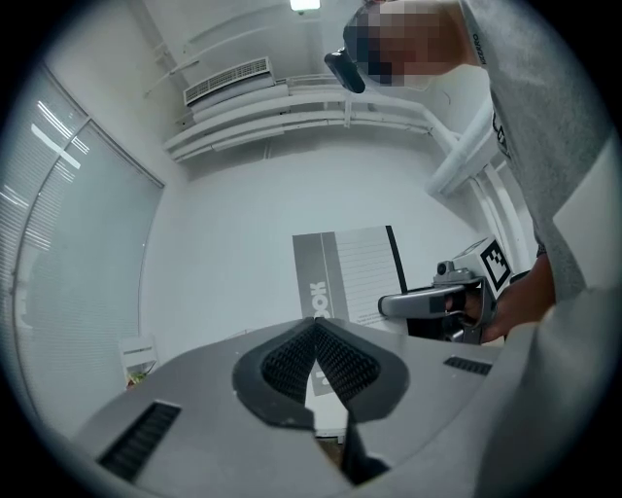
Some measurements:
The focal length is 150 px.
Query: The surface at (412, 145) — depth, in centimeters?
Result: It's 144.1 centimeters away.
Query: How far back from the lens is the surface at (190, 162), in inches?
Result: About 60.4 inches from the camera.
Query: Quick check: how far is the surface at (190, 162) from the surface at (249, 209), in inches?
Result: Estimated: 54.7 inches.
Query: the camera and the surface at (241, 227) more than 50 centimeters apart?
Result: yep
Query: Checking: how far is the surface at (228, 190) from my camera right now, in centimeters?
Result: 139.8 centimeters or so.
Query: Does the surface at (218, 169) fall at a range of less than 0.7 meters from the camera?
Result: nope
